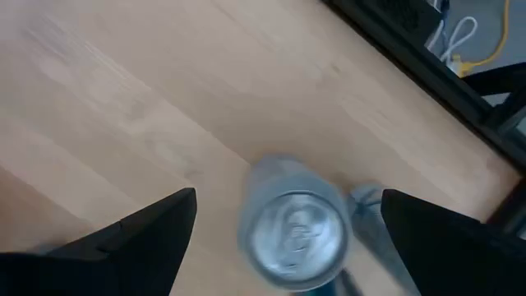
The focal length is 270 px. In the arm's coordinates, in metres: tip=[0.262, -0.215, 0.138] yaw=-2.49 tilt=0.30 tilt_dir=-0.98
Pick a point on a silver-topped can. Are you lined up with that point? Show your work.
Silver-topped can: pixel (294, 224)
Going straight down, the gripper lands at: (281, 181)
Error right in the image ~ 0.007 m
Error up in the image ~ -0.022 m
Image right, in the arm's axes = (cos(yaw), sin(yaw)) = (cos(-2.49), sin(-2.49)) = (-0.795, -0.606)
Image up, in the arm's axes = (-sin(yaw), cos(yaw)) = (0.606, -0.795)
Move = error right * image right + error up * image up = 0.007 * (-0.795, -0.606) + (-0.022) * (0.606, -0.795) = (-0.019, 0.013) m
Target = tip + move = (0.262, -0.215) + (-0.019, 0.013) = (0.243, -0.202) m
Length of the move = sqrt((-0.019)**2 + 0.013**2) = 0.023 m
Lined up (within 0.02 m)? 0.023 >= 0.02, so no
